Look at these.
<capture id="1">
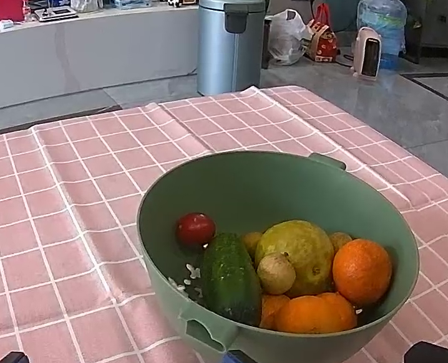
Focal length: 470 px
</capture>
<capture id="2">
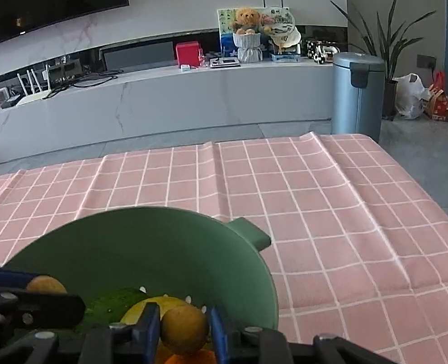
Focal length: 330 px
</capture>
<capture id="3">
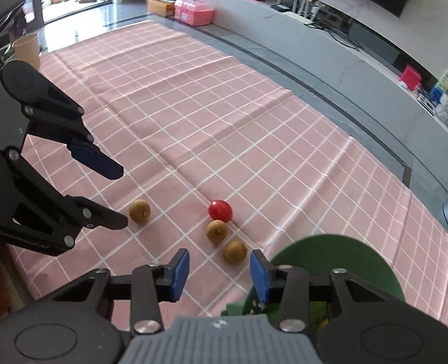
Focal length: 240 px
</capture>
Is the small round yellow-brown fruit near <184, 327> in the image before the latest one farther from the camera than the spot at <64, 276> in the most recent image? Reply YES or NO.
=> NO
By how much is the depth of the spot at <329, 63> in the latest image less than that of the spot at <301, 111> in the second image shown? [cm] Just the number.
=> 32.5
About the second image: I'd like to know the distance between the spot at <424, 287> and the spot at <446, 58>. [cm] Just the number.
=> 228.6
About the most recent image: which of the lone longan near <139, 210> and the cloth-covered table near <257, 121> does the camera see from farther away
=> cloth-covered table
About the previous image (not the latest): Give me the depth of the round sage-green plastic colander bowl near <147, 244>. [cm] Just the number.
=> 25.5
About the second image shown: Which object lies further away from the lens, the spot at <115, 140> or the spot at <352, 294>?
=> spot at <115, 140>
